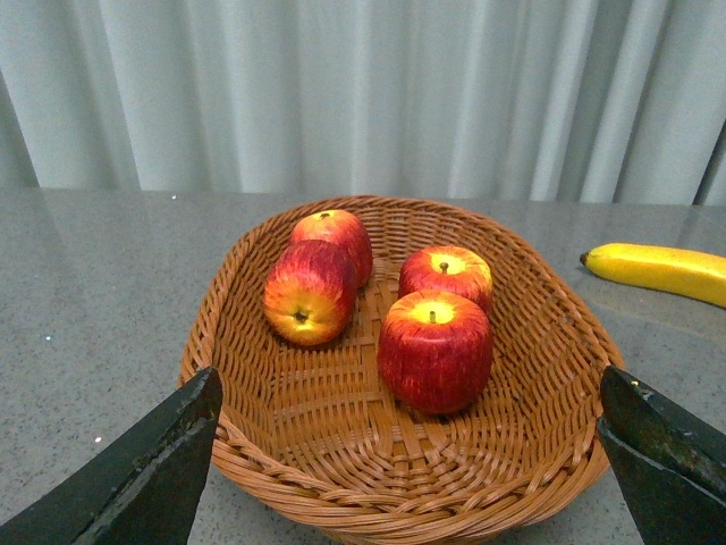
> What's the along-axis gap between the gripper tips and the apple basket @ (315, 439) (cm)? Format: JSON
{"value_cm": 9.7}
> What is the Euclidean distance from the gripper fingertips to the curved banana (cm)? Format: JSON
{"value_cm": 42.8}
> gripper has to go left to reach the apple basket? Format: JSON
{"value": true}
